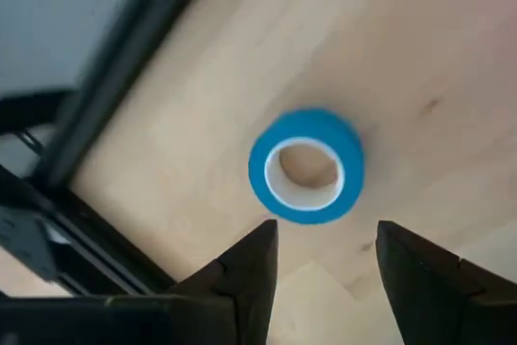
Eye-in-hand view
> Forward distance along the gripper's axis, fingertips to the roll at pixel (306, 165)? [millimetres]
82 millimetres
